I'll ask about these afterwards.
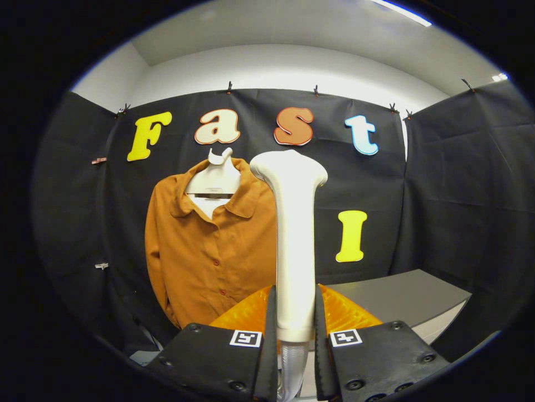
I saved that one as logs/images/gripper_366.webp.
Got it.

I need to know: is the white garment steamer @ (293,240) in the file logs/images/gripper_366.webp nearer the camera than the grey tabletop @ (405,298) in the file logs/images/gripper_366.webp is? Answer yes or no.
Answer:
yes
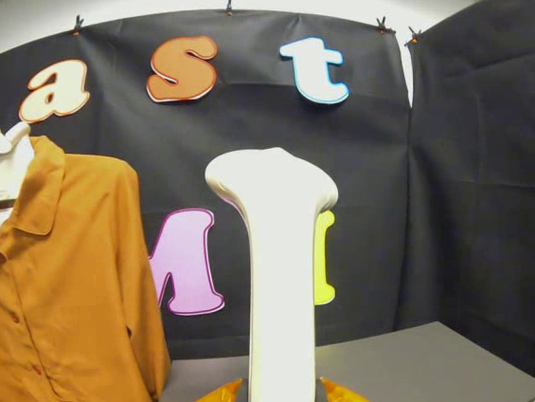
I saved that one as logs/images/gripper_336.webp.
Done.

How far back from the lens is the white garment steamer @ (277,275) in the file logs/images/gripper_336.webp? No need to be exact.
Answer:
roughly 128 mm
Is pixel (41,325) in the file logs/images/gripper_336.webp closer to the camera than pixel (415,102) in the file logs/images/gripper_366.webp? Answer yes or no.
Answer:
yes
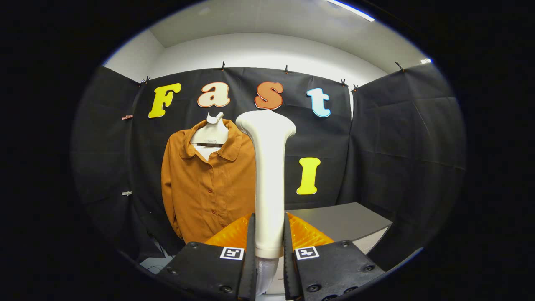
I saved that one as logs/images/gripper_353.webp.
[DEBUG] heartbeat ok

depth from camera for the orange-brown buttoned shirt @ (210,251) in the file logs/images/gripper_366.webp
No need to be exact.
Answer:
roughly 420 mm
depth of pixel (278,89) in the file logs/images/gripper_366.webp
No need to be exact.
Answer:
roughly 888 mm
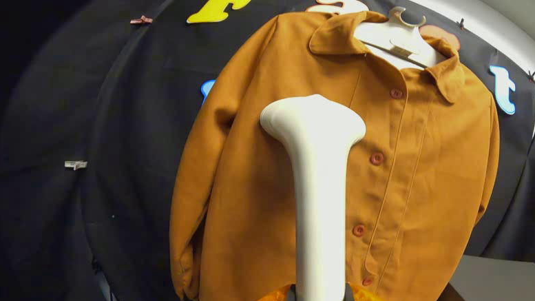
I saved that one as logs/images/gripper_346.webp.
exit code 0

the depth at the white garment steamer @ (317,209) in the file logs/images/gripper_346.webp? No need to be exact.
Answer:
roughly 122 mm
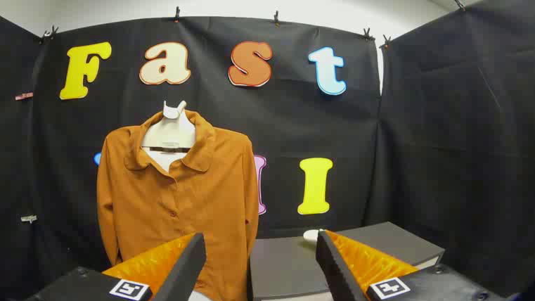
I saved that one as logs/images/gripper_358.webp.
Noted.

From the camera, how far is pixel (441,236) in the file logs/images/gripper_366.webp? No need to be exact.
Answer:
roughly 580 mm
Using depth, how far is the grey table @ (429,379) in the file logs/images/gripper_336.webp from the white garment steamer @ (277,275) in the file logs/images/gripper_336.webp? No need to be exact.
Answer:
roughly 392 mm
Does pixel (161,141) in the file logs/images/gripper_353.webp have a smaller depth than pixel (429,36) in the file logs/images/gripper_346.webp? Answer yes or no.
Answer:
no
